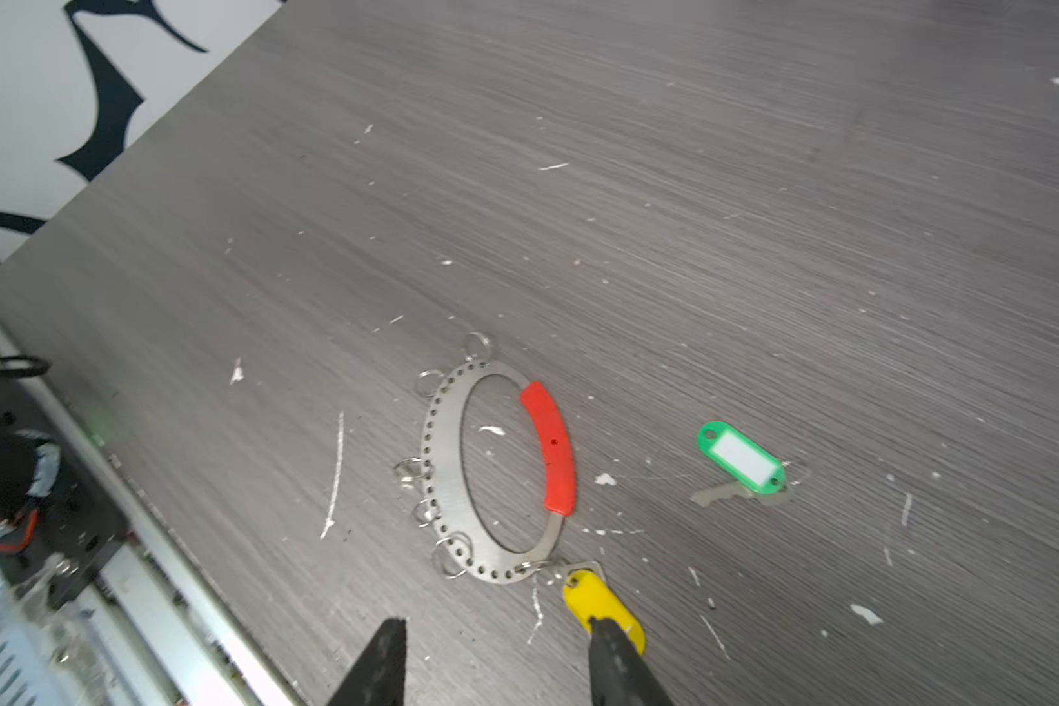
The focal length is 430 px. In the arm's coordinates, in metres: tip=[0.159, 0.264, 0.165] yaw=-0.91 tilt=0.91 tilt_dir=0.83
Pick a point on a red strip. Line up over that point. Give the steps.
Red strip: at (549, 445)
Spot straight below the gripper: (557, 616)
Error right in the image ≈ 0.000 m
Error up in the image ≈ 0.088 m
Image right, in the arm's axes = (cos(yaw), sin(yaw)) = (cos(-0.91), sin(-0.91)) = (0.614, -0.790)
Image up, in the arm's axes = (-sin(yaw), cos(yaw)) = (0.790, 0.614)
Move = error right * image right + error up * image up = 0.000 * (0.614, -0.790) + 0.088 * (0.790, 0.614) = (0.070, 0.054) m
New position = tip + move = (0.159, 0.264) + (0.070, 0.054) = (0.229, 0.318) m
Length of the move = sqrt(0.070^2 + 0.054^2) = 0.088 m
Lined up to begin with (within 0.02 m)? 0.088 >= 0.02, so no
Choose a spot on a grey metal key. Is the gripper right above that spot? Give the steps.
Grey metal key: at (718, 494)
Spot straight below the gripper: (557, 616)
Error right in the image ≈ 0.093 m
Error up in the image ≈ 0.057 m
Image right, in the arm's axes = (cos(yaw), sin(yaw)) = (cos(-0.91), sin(-0.91)) = (0.614, -0.790)
Image up, in the arm's axes = (-sin(yaw), cos(yaw)) = (0.790, 0.614)
Move = error right * image right + error up * image up = 0.093 * (0.614, -0.790) + 0.057 * (0.790, 0.614) = (0.102, -0.038) m
New position = tip + move = (0.159, 0.264) + (0.102, -0.038) = (0.261, 0.226) m
Length of the move = sqrt(0.102^2 + (-0.038)^2) = 0.109 m
Lined up (within 0.02 m)? 0.109 >= 0.02, so no
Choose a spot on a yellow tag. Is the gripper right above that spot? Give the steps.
Yellow tag: at (591, 597)
Spot straight below the gripper: (557, 616)
Error right in the image ≈ 0.019 m
Error up in the image ≈ 0.008 m
Image right, in the arm's axes = (cos(yaw), sin(yaw)) = (cos(-0.91), sin(-0.91)) = (0.614, -0.790)
Image up, in the arm's axes = (-sin(yaw), cos(yaw)) = (0.790, 0.614)
Move = error right * image right + error up * image up = 0.019 * (0.614, -0.790) + 0.008 * (0.790, 0.614) = (0.018, -0.010) m
New position = tip + move = (0.159, 0.264) + (0.018, -0.010) = (0.177, 0.254) m
Length of the move = sqrt(0.018^2 + (-0.010)^2) = 0.021 m
Lined up (within 0.02 m)? 0.021 >= 0.02, so no
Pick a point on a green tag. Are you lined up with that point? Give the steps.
Green tag: at (740, 458)
Spot straight below the gripper: (557, 616)
Error right in the image ≈ 0.108 m
Error up in the image ≈ 0.074 m
Image right, in the arm's axes = (cos(yaw), sin(yaw)) = (cos(-0.91), sin(-0.91)) = (0.614, -0.790)
Image up, in the arm's axes = (-sin(yaw), cos(yaw)) = (0.790, 0.614)
Move = error right * image right + error up * image up = 0.108 * (0.614, -0.790) + 0.074 * (0.790, 0.614) = (0.125, -0.040) m
New position = tip + move = (0.159, 0.264) + (0.125, -0.040) = (0.284, 0.224) m
Length of the move = sqrt(0.125^2 + (-0.040)^2) = 0.131 m
Lined up (within 0.02 m)? 0.131 >= 0.02, so no
